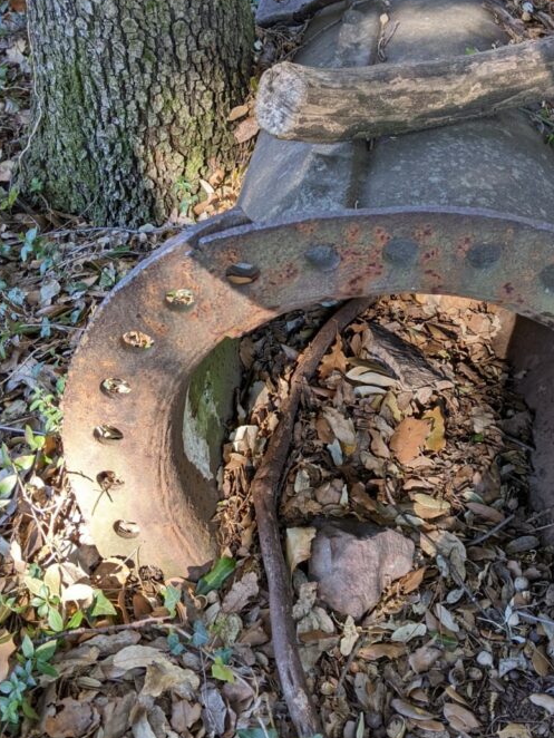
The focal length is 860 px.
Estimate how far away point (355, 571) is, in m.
2.514
